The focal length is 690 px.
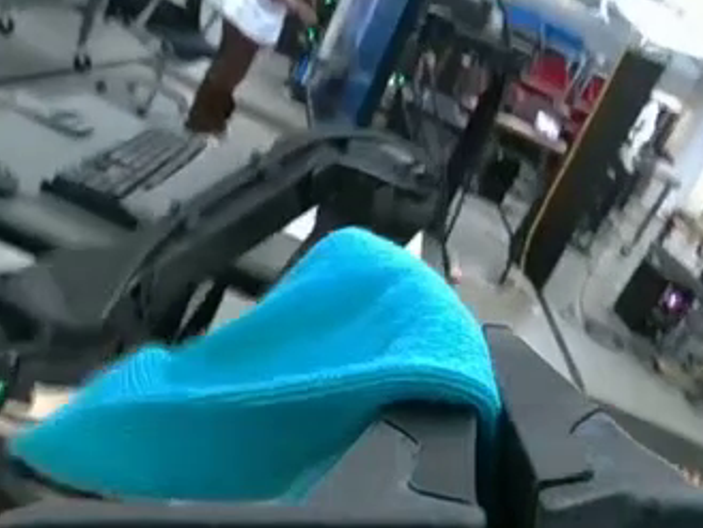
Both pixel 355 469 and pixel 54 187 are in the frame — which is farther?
pixel 54 187

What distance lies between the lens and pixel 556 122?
15.485ft

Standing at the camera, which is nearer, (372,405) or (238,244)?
(372,405)

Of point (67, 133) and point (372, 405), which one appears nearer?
point (372, 405)

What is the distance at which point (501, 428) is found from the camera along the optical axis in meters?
0.08

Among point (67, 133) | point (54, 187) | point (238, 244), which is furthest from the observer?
point (67, 133)

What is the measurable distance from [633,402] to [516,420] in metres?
3.89

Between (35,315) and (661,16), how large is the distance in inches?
191.34

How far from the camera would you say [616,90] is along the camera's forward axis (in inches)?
161.55

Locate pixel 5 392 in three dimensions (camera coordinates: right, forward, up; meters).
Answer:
(-0.188, 0.386, -0.070)

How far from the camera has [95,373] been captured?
390 millimetres

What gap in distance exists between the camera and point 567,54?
459.1 cm

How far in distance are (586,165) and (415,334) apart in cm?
447.5

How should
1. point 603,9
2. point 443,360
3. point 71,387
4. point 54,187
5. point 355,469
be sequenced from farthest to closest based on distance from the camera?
point 603,9 > point 54,187 > point 71,387 > point 443,360 > point 355,469

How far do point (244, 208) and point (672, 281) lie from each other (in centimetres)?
460.8

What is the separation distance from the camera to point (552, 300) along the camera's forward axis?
14.789 ft

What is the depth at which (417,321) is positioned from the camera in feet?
0.32

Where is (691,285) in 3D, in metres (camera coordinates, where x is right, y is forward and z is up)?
(2.242, 4.444, -0.141)

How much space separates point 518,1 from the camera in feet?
14.98

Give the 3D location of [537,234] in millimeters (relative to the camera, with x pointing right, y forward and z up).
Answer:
(1213, 4444, 195)

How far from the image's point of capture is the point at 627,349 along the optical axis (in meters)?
4.29

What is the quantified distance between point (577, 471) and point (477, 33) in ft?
3.51

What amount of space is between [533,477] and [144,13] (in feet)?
16.35
